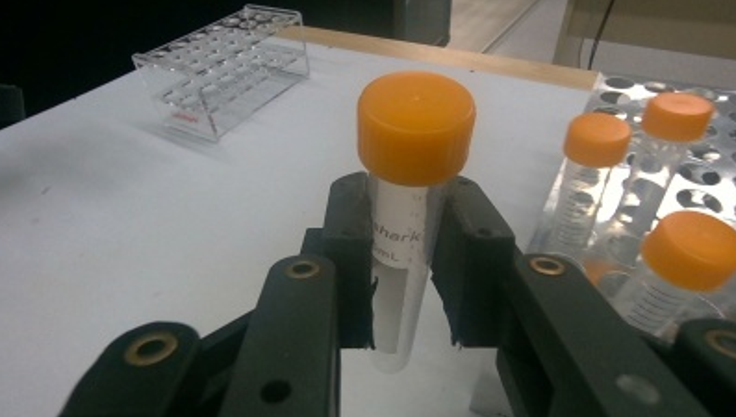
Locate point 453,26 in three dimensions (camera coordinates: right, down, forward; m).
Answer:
(0.521, -1.109, 2.454)

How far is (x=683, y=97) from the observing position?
0.150 meters

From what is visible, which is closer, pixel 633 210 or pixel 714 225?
pixel 714 225

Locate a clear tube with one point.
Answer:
(401, 258)

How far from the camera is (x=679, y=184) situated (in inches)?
7.74

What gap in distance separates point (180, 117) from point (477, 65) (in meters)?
0.359

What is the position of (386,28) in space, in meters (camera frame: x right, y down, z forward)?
(0.071, -0.684, 1.533)

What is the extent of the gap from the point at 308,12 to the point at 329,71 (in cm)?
104.6

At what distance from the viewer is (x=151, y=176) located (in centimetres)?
35.3

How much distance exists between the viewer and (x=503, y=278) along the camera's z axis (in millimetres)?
78

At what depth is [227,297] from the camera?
25.4 cm

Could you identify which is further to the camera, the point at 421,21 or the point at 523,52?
the point at 523,52

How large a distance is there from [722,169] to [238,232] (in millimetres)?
293

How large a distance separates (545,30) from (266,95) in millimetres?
2393

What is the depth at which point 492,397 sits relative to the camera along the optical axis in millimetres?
176

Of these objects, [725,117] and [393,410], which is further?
[725,117]

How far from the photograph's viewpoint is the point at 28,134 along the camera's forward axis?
0.418 m

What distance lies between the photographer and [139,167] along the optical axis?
36.3cm
